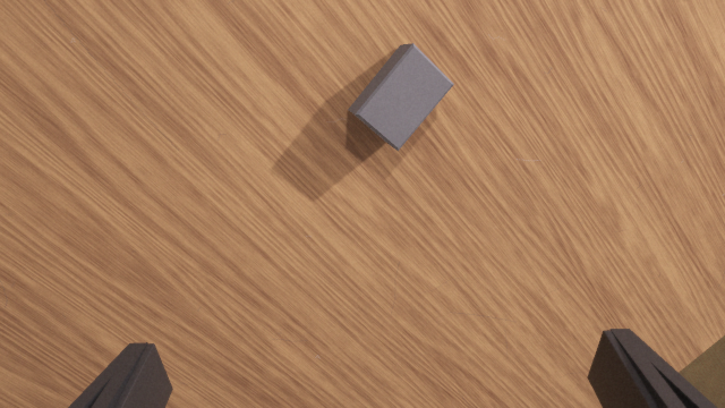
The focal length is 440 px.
- Please compare the block seen at <401, 95> and the surface at <556, 99> and say which is nearer to the camera.
[a] the surface at <556, 99>
[b] the block seen at <401, 95>
- b
- Based on this photo, what's the distance between the block seen at <401, 95> and the surface at <577, 307>?
[a] 45.8 centimeters
[b] 10.4 centimeters
[c] 28.0 centimeters
[d] 17.1 centimeters
- d
- The surface at <128, 248> is it farther from camera than the surface at <577, 307>?
[a] Yes
[b] No
- b
- Find the distance between the surface at <352, 126> and the camera.
[a] 20.3 centimeters
[b] 14.4 centimeters
[c] 10.2 centimeters
- a
- Guess how far the surface at <120, 177> is from the lens.
[a] 19.1 centimeters
[b] 57.7 centimeters
[c] 11.0 centimeters
[d] 33.2 centimeters
- a
